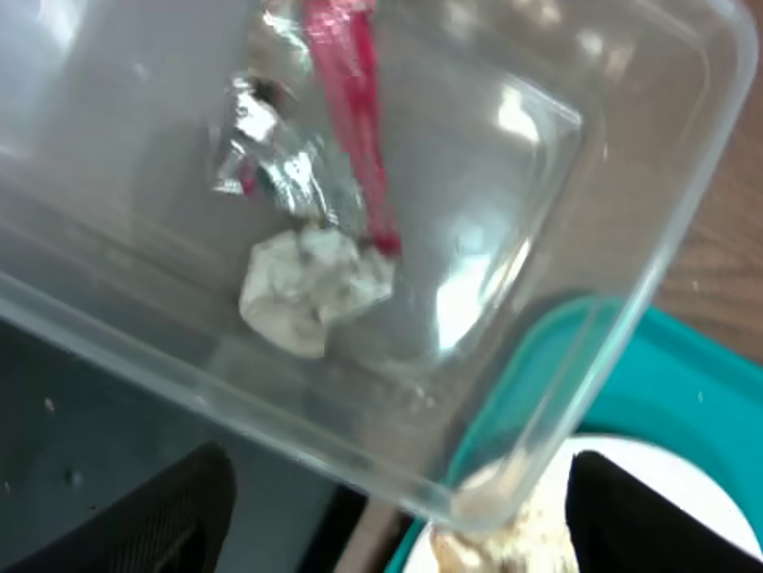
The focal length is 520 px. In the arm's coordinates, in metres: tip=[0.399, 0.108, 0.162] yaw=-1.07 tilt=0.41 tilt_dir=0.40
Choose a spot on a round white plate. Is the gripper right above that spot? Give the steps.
Round white plate: pixel (649, 462)
Spot straight below the gripper: (385, 340)
Offset right in the image ≈ 0.132 m
Offset up in the image ≈ -0.059 m
Image right, in the arm's axes = (cos(yaw), sin(yaw)) = (cos(-1.07), sin(-1.07)) = (0.480, -0.877)
Image up, in the arm's axes = (-sin(yaw), cos(yaw)) = (0.877, 0.480)
Move = offset right × image right + offset up × image up = 0.132 × (0.480, -0.877) + (-0.059) × (0.877, 0.480) = (0.012, -0.144) m
Target = tip + move = (0.399, 0.108) + (0.012, -0.144) = (0.411, -0.036) m
Distance to move = √(0.012² + (-0.144)²) = 0.144 m
Lined up (within 0.02 m)? 0.144 ≥ 0.02, so no
